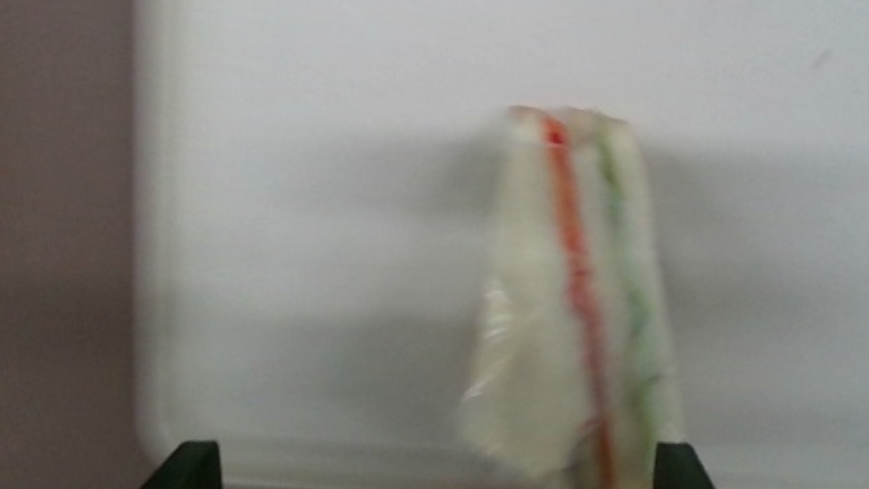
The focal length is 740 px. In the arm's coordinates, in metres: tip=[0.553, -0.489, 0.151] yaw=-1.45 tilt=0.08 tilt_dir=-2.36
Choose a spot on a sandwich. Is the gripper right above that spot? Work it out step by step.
Sandwich: at (579, 321)
Going straight down, the gripper lands at: (450, 262)
Error right in the image ≈ 0.046 m
Error up in the image ≈ -0.007 m
Image right, in the arm's axes = (cos(yaw), sin(yaw)) = (cos(-1.45), sin(-1.45)) = (0.121, -0.993)
Image up, in the arm's axes = (-sin(yaw), cos(yaw)) = (0.993, 0.121)
Move = error right × image right + error up × image up = 0.046 × (0.121, -0.993) + (-0.007) × (0.993, 0.121) = (-0.001, -0.047) m
Goal = tip + move = (0.553, -0.489) + (-0.001, -0.047) = (0.552, -0.536) m
Distance to move = √((-0.001)² + (-0.047)²) = 0.047 m
Lined up (within 0.02 m)? 0.047 ≥ 0.02, so no
